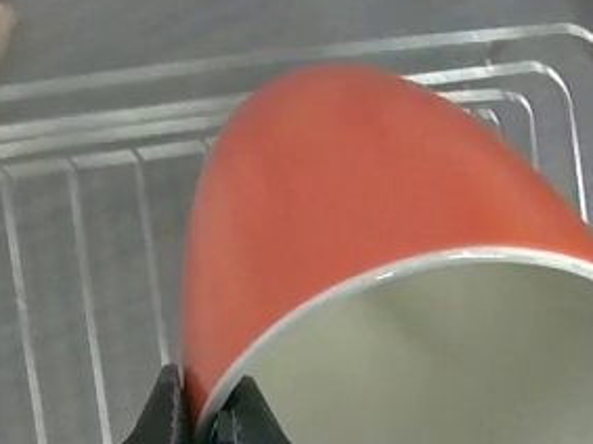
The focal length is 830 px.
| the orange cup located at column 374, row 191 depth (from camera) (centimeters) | 12.4 |
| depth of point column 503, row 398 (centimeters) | 16.8 |
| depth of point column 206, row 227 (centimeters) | 14.4 |
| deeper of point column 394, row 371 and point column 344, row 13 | point column 344, row 13 |
